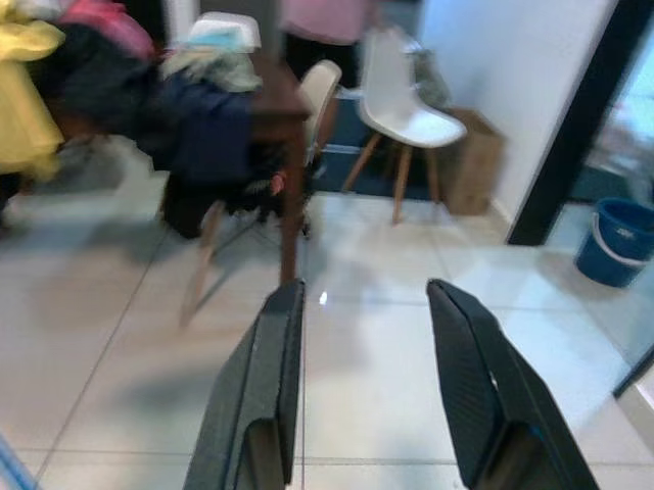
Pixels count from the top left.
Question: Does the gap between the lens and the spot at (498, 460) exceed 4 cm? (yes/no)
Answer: yes

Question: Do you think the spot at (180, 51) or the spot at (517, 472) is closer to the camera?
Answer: The spot at (517, 472) is closer to the camera.

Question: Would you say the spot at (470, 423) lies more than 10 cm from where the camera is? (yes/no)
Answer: no

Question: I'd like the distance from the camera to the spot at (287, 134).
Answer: The camera is 87.9 cm from the spot at (287, 134).

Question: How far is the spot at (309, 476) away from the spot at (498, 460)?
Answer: roughly 92.4 cm

